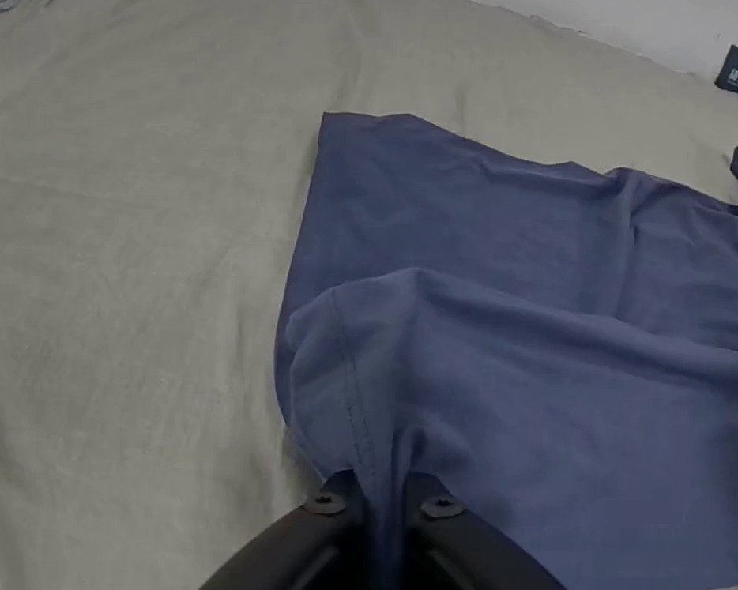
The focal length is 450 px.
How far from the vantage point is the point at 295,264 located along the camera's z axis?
23.8 cm

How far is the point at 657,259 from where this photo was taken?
281 mm

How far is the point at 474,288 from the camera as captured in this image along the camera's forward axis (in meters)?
0.22

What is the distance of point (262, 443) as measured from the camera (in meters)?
0.18

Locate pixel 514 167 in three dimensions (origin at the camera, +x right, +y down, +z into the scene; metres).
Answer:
(0.105, -0.092, 0.307)

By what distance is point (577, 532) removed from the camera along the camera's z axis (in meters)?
0.17

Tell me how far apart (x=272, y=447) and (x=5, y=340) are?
15.2 centimetres

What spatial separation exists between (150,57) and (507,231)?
15.57 inches

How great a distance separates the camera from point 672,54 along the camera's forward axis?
824 mm

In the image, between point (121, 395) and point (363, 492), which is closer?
point (363, 492)

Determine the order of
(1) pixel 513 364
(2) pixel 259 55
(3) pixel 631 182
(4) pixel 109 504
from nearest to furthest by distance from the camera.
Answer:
1. (4) pixel 109 504
2. (1) pixel 513 364
3. (3) pixel 631 182
4. (2) pixel 259 55

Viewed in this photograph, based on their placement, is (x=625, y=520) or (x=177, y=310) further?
(x=177, y=310)

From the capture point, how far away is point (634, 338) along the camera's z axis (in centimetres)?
21.9

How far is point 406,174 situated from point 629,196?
0.583 ft

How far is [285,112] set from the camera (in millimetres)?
336

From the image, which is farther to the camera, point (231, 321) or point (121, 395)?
point (231, 321)

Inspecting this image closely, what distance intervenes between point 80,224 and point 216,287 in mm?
106

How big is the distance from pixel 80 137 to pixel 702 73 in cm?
126.3

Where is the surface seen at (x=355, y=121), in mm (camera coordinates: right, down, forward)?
(-10, -128, 317)

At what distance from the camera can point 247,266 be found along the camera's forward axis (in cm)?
23.4

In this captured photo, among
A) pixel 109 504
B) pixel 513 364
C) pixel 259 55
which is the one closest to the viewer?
pixel 109 504

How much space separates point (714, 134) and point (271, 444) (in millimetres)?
692

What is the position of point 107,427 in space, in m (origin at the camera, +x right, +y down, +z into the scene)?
(-0.114, 0.058, 0.170)
